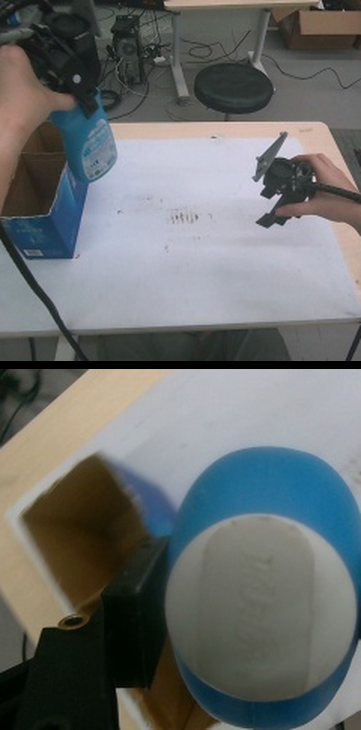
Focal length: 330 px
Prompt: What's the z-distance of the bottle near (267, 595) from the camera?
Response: 6.5 centimetres

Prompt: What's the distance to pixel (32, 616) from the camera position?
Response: 51.7 centimetres

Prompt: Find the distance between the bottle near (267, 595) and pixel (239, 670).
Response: 1.8 centimetres

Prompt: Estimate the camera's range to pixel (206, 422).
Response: 42.9 centimetres

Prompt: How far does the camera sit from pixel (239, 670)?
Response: 6.9 centimetres

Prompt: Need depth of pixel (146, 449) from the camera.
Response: 45.3 centimetres

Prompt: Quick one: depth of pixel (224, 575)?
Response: 6.7 centimetres

